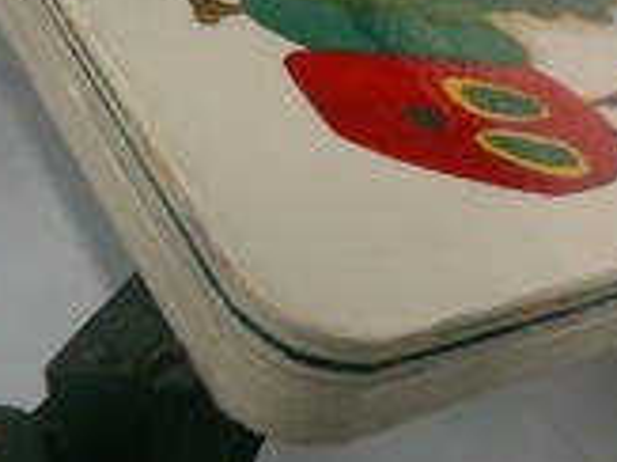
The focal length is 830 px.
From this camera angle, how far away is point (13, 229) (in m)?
0.213

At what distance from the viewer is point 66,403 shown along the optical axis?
73 mm

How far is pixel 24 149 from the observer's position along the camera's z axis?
22.6 centimetres

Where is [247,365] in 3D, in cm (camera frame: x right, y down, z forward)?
(-0.4, 1.1, 6.8)

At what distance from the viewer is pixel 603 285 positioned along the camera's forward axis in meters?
0.076

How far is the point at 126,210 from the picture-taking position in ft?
0.262

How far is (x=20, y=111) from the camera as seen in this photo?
0.234 metres

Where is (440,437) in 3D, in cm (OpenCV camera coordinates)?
(2.4, 3.7, 14.6)

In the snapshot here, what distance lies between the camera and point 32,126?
0.230m

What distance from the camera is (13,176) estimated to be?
0.730ft

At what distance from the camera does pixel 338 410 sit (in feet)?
0.223
